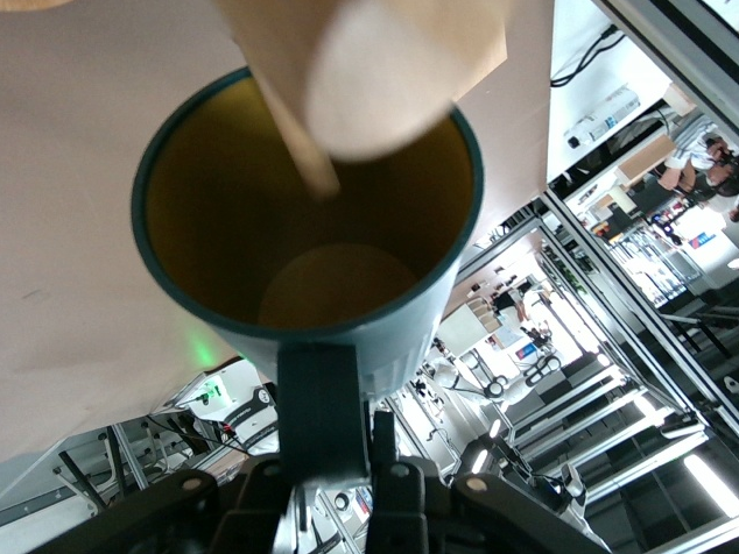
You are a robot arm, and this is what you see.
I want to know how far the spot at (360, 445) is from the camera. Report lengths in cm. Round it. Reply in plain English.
About 10 cm.
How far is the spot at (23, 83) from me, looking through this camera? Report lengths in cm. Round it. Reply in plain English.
Somewhere near 31 cm.
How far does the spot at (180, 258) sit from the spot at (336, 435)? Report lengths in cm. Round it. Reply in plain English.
That's roughly 6 cm.
